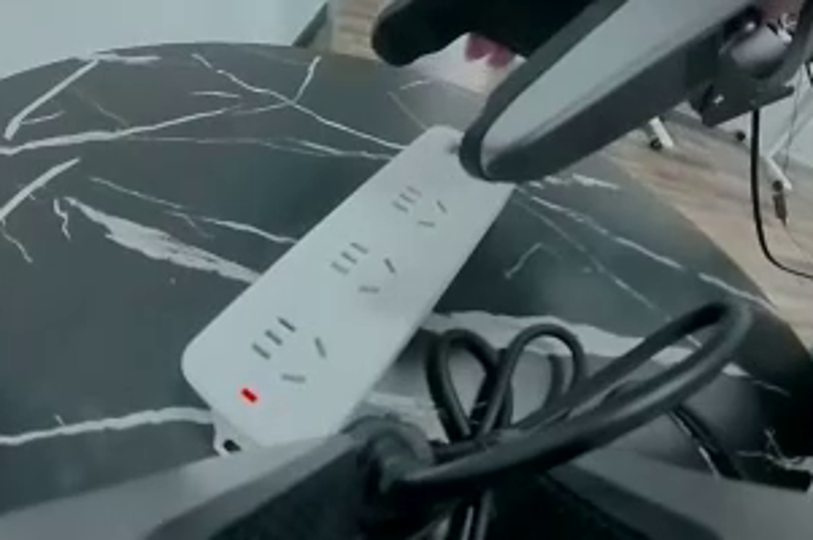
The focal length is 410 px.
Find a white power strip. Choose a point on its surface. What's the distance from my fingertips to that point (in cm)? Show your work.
Where the fingertips would meet: at (448, 431), depth ≈ 11.0 cm
White power strip: at (317, 330), depth ≈ 12.8 cm
Ahead = object depth − fingertip depth = 12.8 − 11.0 = 1.8 cm
Right of the fingertips ≈ -4.1 cm
Down from the fingertips ≈ -2.5 cm
Straight-line distance = √(ahead² + right² + down²) = √(1.8² + (-4.1)² + (-2.5)²) = 5.1 cm
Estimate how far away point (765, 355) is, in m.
0.205
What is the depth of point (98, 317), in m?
0.141
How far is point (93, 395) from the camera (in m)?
0.122
